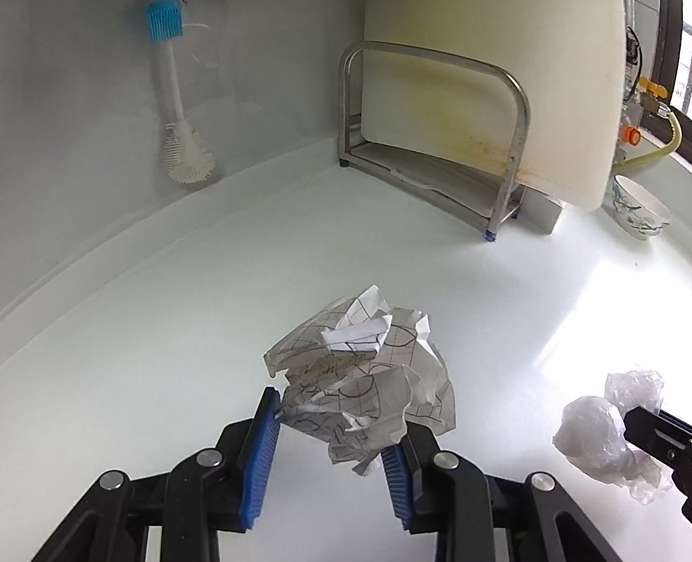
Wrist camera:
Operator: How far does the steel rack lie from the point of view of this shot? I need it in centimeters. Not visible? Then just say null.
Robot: 30.7
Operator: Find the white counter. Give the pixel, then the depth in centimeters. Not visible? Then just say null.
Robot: (x=123, y=384), 18.8 cm
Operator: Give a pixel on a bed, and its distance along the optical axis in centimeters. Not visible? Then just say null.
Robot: null
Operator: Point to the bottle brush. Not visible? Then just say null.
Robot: (x=174, y=103)
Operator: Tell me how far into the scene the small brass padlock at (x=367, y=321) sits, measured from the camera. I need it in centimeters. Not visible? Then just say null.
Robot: null
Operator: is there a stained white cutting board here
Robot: Yes
